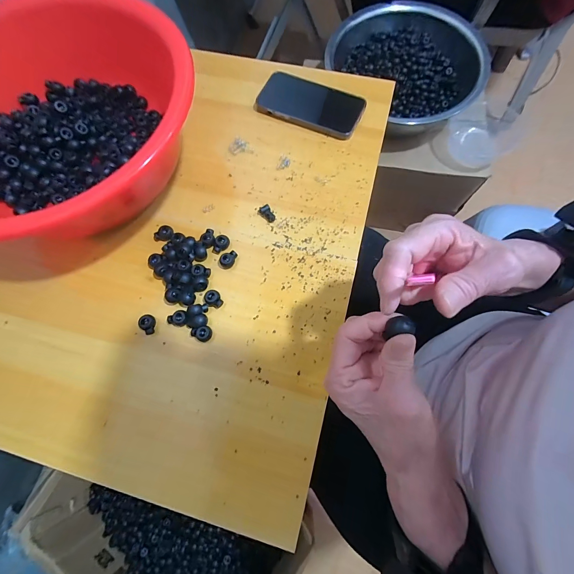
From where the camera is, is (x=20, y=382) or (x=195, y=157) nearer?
(x=20, y=382)

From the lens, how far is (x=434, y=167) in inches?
25.35

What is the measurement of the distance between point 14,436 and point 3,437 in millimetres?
12

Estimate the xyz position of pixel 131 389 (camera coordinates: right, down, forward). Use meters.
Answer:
(-0.167, 0.111, 0.317)

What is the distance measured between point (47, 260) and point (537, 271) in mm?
519

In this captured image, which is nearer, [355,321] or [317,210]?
[355,321]

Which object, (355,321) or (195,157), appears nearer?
(355,321)

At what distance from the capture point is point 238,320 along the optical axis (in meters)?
0.335

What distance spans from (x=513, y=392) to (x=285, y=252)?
25.3 cm

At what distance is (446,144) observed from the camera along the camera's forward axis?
26.41 inches

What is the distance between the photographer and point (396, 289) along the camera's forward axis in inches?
7.29

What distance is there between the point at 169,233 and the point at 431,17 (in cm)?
77.6

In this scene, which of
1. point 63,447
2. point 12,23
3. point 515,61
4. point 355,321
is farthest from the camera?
point 515,61

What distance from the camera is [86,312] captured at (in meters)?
0.344

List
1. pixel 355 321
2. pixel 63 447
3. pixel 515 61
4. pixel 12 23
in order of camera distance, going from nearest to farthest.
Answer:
pixel 355 321 → pixel 63 447 → pixel 12 23 → pixel 515 61

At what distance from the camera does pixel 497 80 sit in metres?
1.094

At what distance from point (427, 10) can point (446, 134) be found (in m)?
0.275

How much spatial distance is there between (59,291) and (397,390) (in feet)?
1.262

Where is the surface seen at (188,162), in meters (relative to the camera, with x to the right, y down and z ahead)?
(-0.135, -0.172, 0.405)

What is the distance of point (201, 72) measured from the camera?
0.451 metres

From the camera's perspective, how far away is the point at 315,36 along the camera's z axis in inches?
35.46

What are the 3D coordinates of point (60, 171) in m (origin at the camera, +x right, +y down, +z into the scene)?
(-0.291, -0.149, 0.379)

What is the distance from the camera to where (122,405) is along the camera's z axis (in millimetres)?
312
